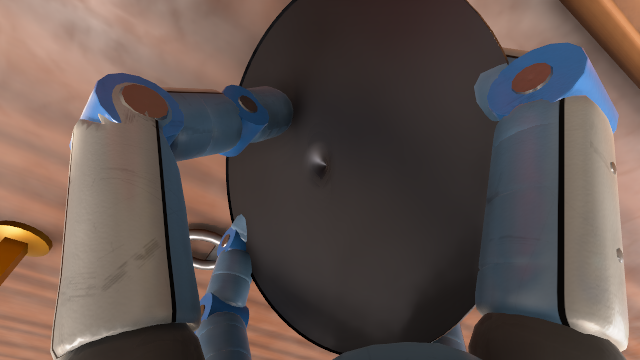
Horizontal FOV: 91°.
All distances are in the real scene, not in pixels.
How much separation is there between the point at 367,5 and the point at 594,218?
82mm

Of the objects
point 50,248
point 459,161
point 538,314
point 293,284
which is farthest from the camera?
point 50,248

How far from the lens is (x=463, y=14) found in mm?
77

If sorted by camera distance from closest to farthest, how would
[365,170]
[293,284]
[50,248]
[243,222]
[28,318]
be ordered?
[365,170] → [293,284] → [243,222] → [50,248] → [28,318]

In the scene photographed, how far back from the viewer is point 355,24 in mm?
100

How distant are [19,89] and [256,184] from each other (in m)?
0.15

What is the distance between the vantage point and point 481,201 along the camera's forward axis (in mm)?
74

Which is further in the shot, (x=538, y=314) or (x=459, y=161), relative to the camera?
(x=459, y=161)

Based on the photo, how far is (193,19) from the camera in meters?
0.15

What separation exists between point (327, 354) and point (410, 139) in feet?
1.44

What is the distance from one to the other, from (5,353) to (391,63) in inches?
25.89

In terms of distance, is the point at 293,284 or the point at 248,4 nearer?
the point at 293,284

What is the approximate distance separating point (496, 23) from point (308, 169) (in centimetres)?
12.0

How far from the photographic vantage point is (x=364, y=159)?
98mm

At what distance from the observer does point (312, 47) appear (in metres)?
0.11

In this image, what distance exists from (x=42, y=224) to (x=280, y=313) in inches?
9.74

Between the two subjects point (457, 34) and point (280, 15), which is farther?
point (280, 15)

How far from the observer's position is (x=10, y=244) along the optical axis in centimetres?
25.6

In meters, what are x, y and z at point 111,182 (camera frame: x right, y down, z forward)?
(-0.035, 0.000, 0.053)

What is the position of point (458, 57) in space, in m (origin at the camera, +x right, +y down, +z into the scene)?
(0.034, -0.030, 0.078)

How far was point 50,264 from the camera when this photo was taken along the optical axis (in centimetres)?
29.8

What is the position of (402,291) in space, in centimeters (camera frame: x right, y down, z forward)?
(2.3, 3.1, 8.9)

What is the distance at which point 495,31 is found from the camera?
0.510ft
